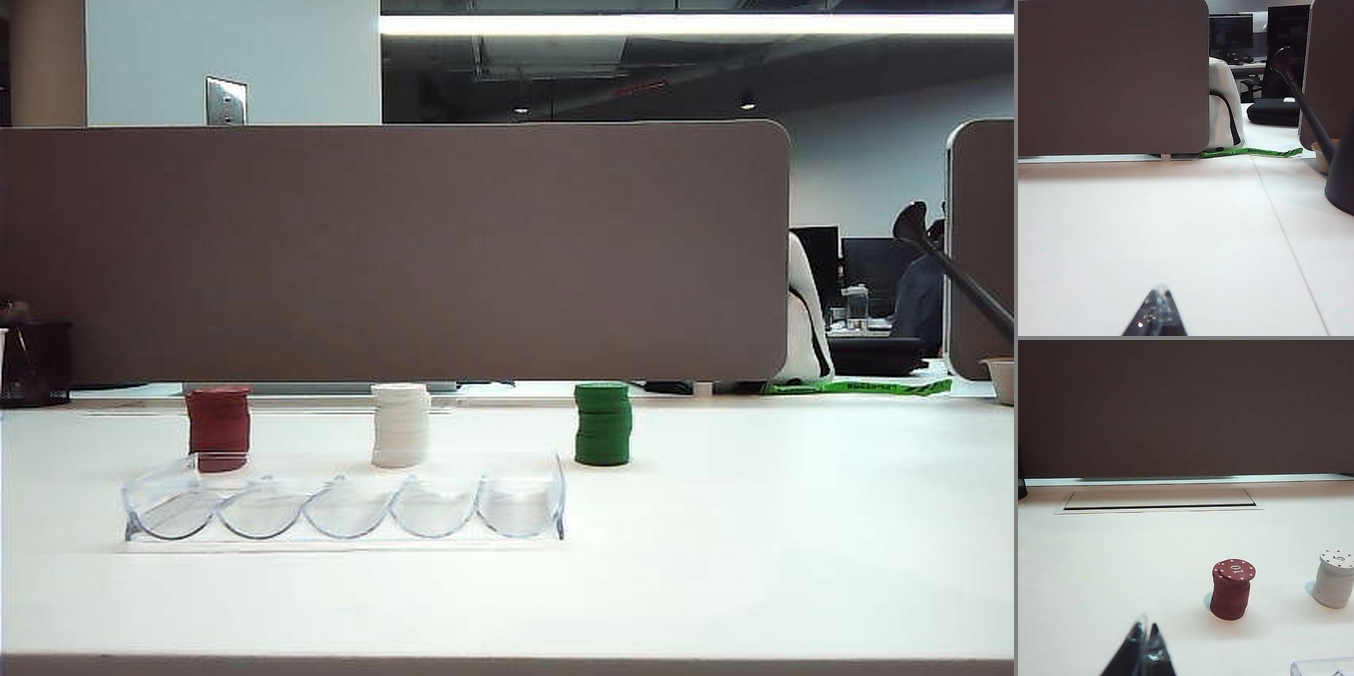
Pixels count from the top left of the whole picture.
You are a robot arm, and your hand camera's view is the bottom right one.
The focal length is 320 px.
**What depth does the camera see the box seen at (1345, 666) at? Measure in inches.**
11.6 inches

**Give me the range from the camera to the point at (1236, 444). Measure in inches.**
27.7 inches

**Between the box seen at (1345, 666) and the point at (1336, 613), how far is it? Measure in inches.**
2.9 inches

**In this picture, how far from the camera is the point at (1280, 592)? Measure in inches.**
15.4 inches

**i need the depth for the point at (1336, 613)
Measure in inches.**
14.2 inches

